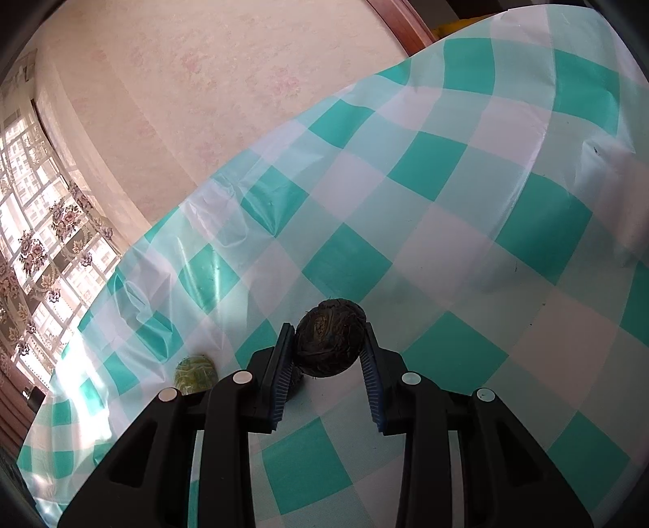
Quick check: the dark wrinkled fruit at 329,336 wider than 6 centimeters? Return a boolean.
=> False
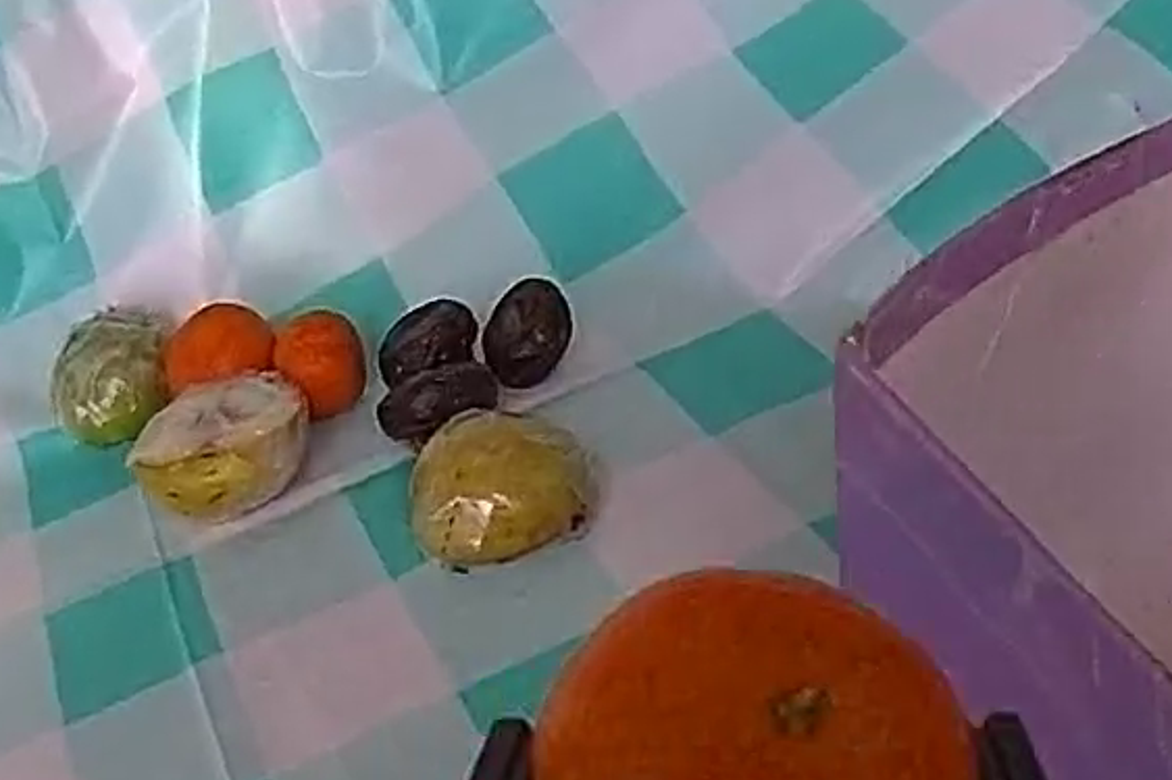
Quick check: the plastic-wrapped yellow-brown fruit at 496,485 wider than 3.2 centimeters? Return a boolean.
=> True
